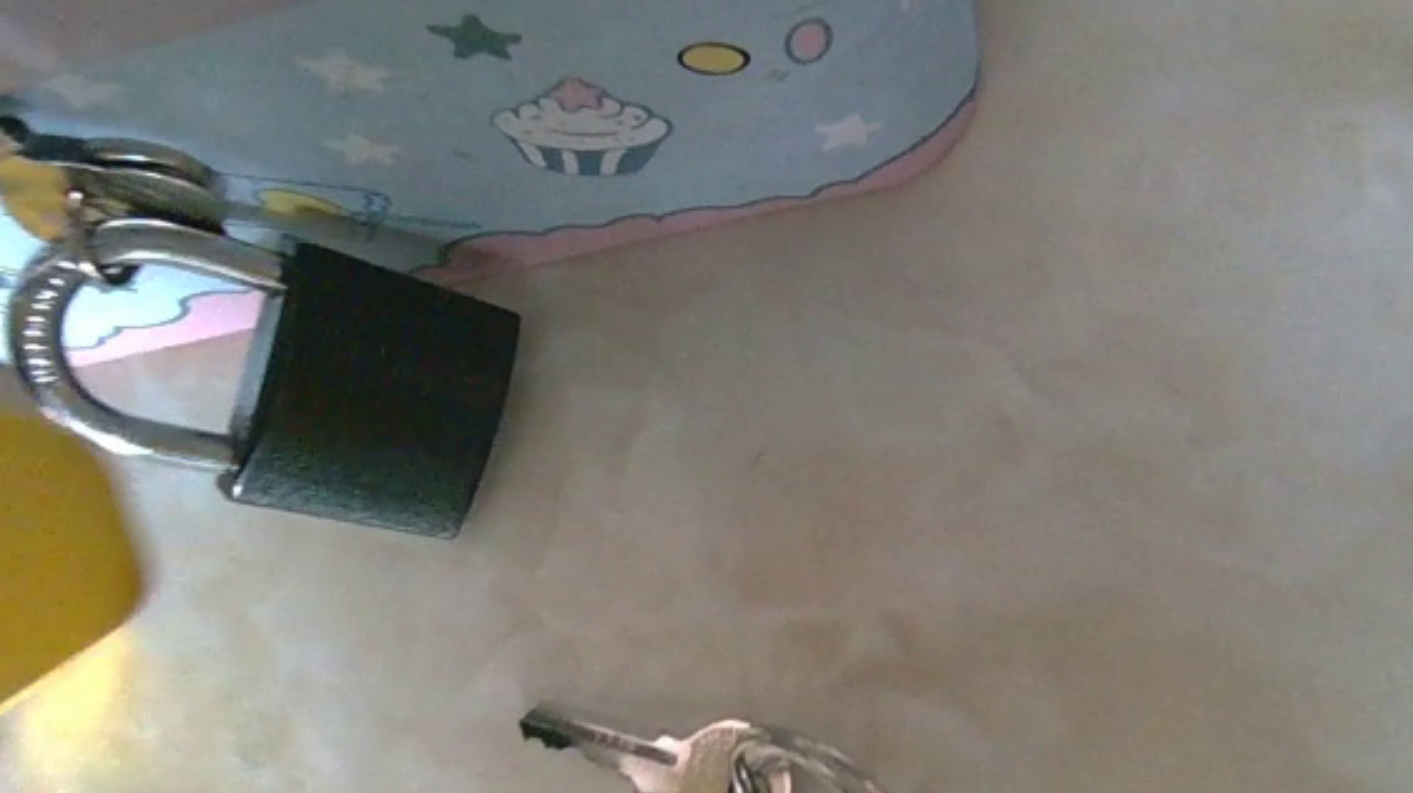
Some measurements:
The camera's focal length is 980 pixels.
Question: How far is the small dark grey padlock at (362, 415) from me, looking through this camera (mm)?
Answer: 117 millimetres.

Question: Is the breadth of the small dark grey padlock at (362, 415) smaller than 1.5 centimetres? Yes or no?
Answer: No.

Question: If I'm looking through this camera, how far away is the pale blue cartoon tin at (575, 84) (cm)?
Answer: 8.8 centimetres.

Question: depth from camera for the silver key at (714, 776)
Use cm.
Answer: 12.3 centimetres.

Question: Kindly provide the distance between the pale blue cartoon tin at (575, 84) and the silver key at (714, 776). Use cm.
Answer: 8.0 centimetres.

